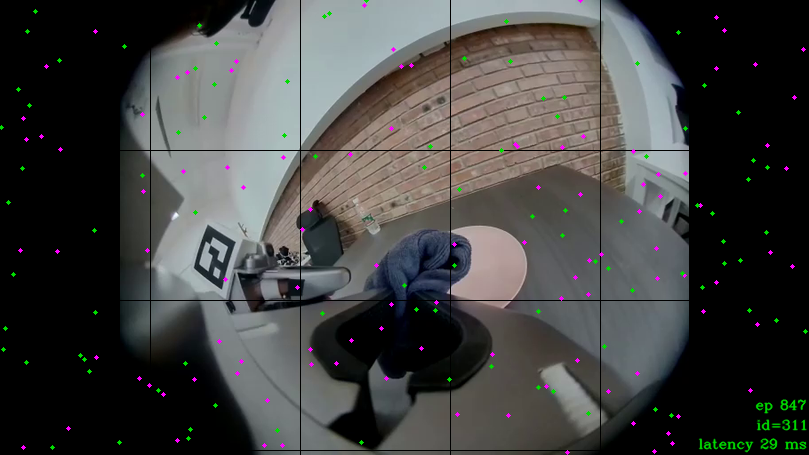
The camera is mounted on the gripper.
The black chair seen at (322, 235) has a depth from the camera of 93.0 cm.
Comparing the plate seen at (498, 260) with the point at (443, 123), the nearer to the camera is the plate seen at (498, 260).
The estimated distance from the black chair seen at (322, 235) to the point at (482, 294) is 105.8 cm.
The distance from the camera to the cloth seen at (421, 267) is 10.3 cm.
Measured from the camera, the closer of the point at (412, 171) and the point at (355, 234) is the point at (412, 171).
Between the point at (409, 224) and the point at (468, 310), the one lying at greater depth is the point at (409, 224).
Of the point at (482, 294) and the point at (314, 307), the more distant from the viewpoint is the point at (482, 294).
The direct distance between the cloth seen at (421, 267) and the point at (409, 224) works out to 54.9 cm.
